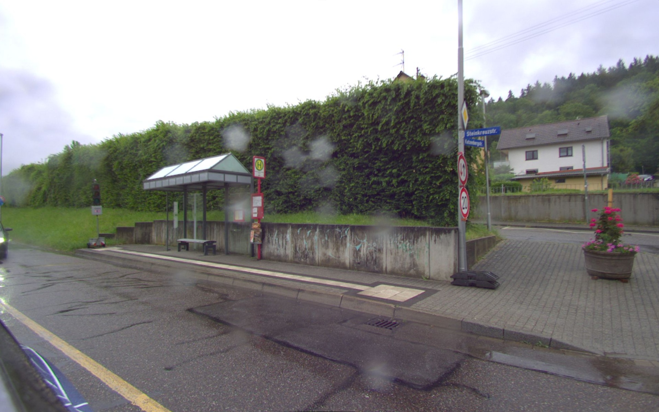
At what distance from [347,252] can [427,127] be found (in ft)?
12.1

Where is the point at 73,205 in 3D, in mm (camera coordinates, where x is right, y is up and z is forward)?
(-19558, -44, 26682)

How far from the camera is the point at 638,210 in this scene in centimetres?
1316

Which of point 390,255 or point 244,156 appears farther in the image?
point 244,156

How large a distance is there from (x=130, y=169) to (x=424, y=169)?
1667cm

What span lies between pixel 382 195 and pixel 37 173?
35.0 metres

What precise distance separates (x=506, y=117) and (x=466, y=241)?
2.39m

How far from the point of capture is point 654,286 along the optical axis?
564 cm

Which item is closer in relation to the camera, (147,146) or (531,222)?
(531,222)

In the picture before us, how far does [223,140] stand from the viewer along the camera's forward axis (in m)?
14.6

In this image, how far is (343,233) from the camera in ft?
27.4

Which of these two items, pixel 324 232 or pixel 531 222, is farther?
pixel 531 222

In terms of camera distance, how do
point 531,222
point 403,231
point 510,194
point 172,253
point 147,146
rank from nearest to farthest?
point 403,231 < point 172,253 < point 531,222 < point 510,194 < point 147,146

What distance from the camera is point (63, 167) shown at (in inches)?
1018

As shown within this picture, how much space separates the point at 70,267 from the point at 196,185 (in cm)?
454

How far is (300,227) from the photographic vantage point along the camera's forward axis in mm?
9264

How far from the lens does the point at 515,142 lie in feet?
21.0

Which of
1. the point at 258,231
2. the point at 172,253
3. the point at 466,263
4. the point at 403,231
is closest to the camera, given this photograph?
the point at 466,263

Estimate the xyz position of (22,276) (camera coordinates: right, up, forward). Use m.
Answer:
(-7.66, -1.77, 8.67)

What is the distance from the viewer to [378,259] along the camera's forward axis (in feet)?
25.4

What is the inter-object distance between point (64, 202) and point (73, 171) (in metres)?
3.95

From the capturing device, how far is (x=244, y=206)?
11.2m

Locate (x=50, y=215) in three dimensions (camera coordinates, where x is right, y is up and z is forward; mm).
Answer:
(-20670, -770, 25833)
